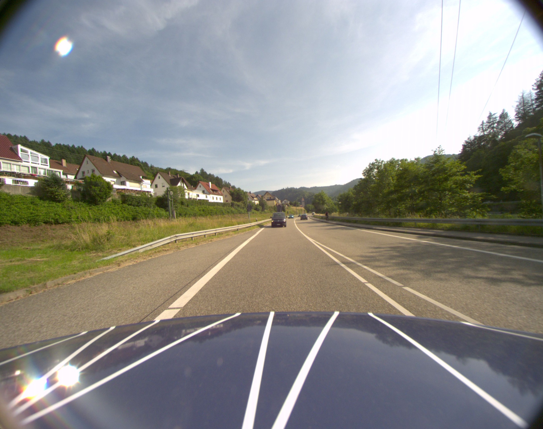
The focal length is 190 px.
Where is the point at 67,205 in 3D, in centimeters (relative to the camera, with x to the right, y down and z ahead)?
(-2742, -153, 2556)

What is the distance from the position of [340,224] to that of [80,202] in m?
37.5

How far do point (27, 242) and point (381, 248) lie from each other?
2998cm

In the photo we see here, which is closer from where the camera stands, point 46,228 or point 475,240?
point 475,240

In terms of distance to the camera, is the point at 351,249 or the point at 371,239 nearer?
the point at 351,249

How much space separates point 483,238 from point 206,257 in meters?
13.4

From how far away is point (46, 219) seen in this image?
21395 mm

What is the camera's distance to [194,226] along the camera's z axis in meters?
17.2

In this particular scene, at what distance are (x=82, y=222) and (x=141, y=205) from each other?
510 inches

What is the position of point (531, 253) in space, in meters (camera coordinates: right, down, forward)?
(9.49, 1.34, 6.98)

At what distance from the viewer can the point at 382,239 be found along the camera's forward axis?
11617 millimetres

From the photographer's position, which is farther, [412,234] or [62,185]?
[62,185]

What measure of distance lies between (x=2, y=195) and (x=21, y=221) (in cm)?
553

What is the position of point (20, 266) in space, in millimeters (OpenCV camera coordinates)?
(-8004, 1567, 6042)

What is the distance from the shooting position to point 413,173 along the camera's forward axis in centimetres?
2051

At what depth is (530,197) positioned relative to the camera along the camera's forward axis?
45.5ft

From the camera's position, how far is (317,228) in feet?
68.6

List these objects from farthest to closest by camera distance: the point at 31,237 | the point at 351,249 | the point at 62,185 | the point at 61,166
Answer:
the point at 61,166 > the point at 62,185 > the point at 31,237 > the point at 351,249

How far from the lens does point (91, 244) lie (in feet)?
28.2

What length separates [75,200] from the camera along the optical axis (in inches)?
1115

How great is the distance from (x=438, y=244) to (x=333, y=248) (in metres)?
5.14

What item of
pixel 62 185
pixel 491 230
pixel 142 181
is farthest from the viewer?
pixel 142 181

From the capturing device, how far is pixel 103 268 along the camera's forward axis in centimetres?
614
